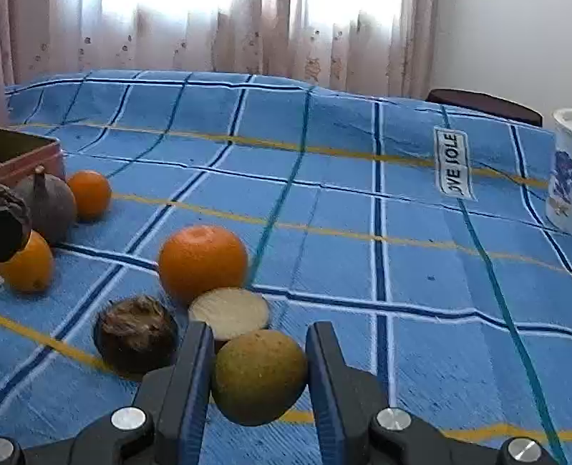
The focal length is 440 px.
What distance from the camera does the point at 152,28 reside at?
1.25 m

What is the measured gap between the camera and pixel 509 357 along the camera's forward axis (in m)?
0.20

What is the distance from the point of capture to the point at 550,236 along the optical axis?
1.082 feet

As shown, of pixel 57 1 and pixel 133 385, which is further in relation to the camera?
pixel 57 1

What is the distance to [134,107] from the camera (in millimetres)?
500

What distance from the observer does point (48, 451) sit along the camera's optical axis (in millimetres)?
69

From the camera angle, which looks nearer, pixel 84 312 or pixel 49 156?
pixel 84 312

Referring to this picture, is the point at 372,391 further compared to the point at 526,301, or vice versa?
the point at 526,301

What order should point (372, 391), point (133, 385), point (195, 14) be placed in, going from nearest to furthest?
point (372, 391) < point (133, 385) < point (195, 14)

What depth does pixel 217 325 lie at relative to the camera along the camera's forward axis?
174 millimetres

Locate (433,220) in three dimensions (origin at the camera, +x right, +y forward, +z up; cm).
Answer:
(11.7, 33.4, 0.9)

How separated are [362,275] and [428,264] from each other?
48 millimetres

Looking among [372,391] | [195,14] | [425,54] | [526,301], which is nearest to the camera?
[372,391]

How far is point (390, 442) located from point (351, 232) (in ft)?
0.78

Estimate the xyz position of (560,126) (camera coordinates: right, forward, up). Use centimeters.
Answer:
(24.1, 32.2, 9.0)

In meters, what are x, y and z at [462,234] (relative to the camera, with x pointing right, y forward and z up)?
(0.134, 0.316, -0.002)

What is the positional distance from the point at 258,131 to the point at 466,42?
231.0cm

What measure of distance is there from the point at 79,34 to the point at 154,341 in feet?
3.87

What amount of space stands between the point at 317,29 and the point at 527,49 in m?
1.26

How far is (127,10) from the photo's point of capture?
1143 mm

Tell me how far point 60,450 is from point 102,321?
0.11 meters

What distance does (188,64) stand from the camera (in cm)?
136.1

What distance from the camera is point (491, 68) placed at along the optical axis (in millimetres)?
2198
